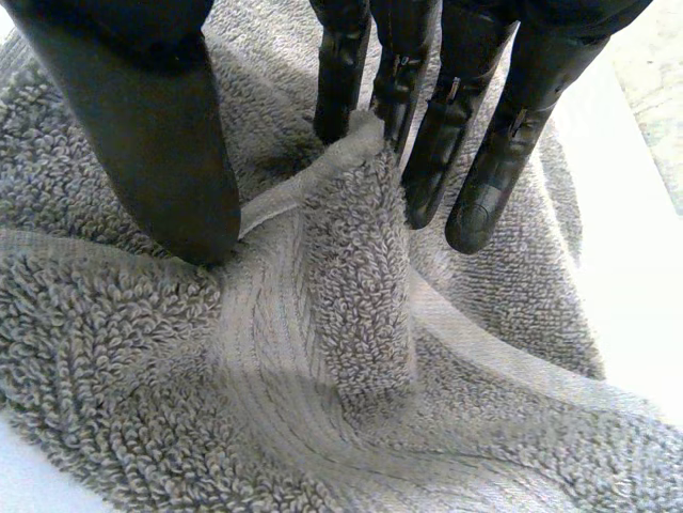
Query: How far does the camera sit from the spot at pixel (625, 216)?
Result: The spot at pixel (625, 216) sits about 389 millimeters away.
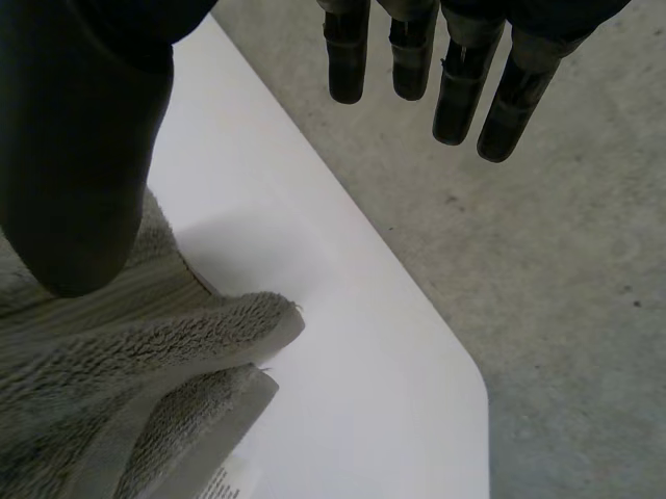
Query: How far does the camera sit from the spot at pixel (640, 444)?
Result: The spot at pixel (640, 444) sits about 541 millimeters away.
